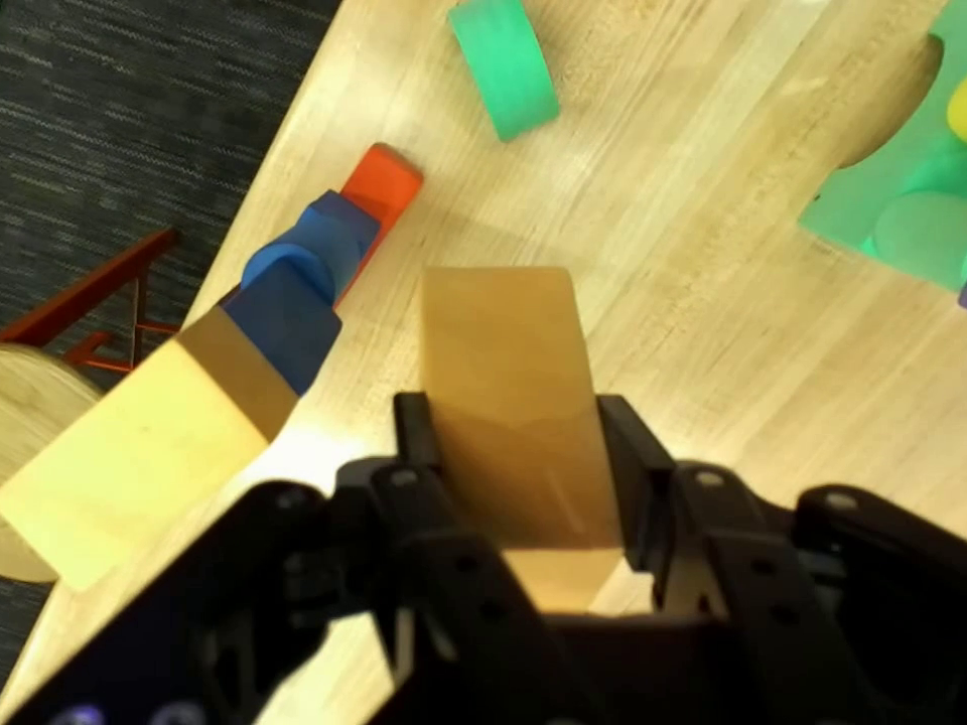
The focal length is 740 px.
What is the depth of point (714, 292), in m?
0.47
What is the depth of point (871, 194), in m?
0.39
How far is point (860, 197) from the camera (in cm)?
39.8
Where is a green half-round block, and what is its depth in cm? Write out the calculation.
Pixel: (503, 48)
Edges: (473, 76), (540, 48)
Size in pixels = sqrt((540 - 473)^2 + (76 - 48)^2) = 73 px
Physical size ≈ 3.7 cm
Depth = focal length * physical size / size in pixels = 740 * 3.7 / 73 = 37.5 cm
